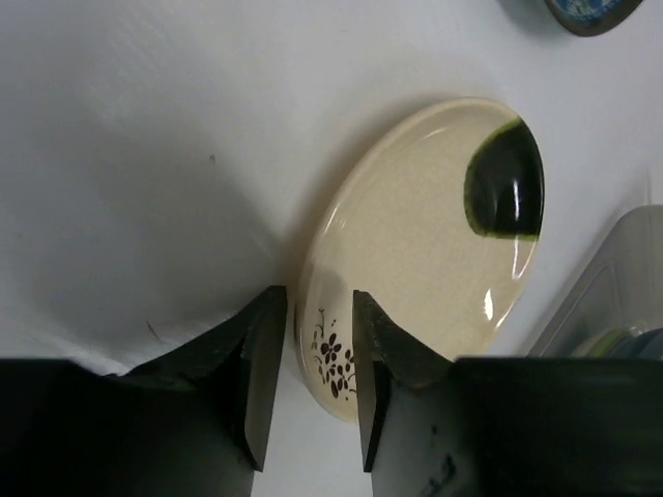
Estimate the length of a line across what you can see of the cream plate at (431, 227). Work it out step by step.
Physical size ~ 14.8 cm
Opposite edges: (327, 410), (509, 110)
Size in pixels = sqrt((509 - 327)**2 + (410 - 110)**2) = 351 px
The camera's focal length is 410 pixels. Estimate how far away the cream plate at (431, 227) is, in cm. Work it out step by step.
Depth = focal length * physical size / size in pixels = 410 * 14.8 / 351 = 17.3 cm
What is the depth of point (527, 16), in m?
0.177
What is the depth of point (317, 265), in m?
0.146
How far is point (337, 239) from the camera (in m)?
0.152
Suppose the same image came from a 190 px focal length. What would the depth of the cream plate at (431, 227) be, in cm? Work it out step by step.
Depth = focal length * physical size / size in pixels = 190 * 14.8 / 351 = 8.0 cm
